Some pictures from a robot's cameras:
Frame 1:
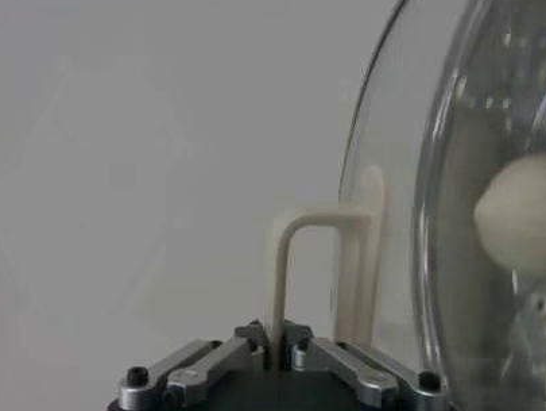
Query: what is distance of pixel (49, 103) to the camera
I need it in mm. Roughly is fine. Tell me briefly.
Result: Roughly 468 mm.
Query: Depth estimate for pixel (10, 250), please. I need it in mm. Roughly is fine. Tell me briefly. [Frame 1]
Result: About 487 mm.
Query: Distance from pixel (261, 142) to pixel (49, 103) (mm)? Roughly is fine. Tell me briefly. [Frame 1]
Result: That's roughly 233 mm.
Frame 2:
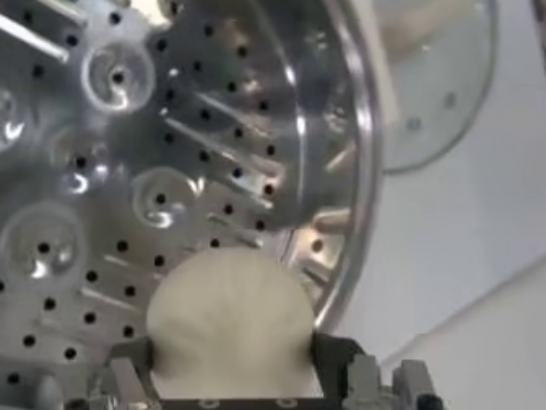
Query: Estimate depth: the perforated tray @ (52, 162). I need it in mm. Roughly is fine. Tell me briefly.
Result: I'd say 284 mm.
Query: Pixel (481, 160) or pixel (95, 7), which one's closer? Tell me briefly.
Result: Pixel (95, 7).
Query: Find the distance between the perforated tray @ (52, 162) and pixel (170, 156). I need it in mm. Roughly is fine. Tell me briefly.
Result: Estimated: 67 mm.
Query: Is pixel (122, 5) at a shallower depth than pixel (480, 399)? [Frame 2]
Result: Yes
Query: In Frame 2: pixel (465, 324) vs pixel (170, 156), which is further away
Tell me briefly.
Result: Pixel (465, 324) is more distant.
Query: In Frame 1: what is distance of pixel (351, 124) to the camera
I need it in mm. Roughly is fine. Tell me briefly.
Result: Its depth is about 477 mm.
